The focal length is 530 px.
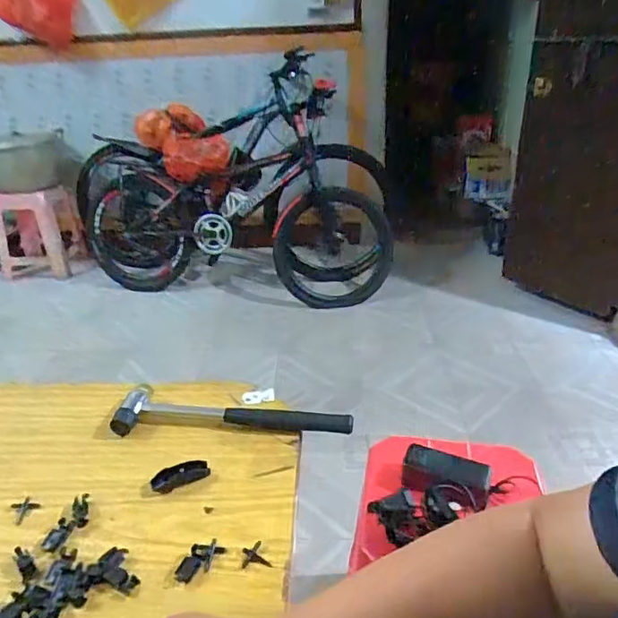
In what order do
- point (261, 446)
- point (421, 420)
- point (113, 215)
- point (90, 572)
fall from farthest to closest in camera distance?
point (113, 215) → point (421, 420) → point (261, 446) → point (90, 572)

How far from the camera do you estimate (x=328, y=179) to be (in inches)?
92.61

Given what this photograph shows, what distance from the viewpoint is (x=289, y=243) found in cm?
267.1

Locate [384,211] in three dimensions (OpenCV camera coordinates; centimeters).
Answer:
(36.8, -47.3, 256.0)

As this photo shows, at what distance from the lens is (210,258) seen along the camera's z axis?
9.335 ft

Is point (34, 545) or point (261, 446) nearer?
point (34, 545)

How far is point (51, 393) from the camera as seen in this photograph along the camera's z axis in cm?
60.1

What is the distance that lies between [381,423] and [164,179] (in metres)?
1.566

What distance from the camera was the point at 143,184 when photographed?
2.570 m

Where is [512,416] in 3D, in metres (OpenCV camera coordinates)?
(0.643, 0.338, 1.659)

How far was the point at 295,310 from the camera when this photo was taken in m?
2.432

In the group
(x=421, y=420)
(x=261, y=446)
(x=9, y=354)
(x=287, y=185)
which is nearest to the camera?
(x=261, y=446)

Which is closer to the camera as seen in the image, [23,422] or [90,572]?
[90,572]

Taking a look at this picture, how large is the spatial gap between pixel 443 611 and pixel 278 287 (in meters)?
2.364

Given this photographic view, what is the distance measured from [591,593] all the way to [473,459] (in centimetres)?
57.3

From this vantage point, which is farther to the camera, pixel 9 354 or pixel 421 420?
pixel 9 354

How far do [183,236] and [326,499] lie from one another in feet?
5.643

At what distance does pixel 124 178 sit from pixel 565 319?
2101 millimetres

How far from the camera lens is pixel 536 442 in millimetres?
1625

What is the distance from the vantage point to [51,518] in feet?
1.448

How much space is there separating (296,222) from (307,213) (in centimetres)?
9.7

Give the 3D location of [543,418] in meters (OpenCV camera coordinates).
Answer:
(0.737, 0.345, 1.655)

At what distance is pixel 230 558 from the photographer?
1.335 ft
